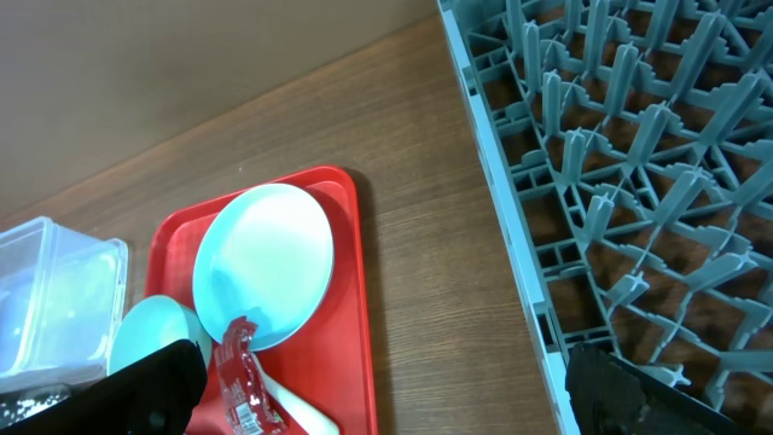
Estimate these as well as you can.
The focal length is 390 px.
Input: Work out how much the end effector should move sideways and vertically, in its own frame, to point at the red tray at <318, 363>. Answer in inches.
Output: left 2.5 in, down 8.6 in
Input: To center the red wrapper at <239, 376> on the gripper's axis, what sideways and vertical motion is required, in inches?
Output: left 5.5 in, down 8.9 in
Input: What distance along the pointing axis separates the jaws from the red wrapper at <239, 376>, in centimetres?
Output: around 20.6 cm
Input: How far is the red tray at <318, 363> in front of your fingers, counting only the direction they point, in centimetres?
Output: around 21.6 cm
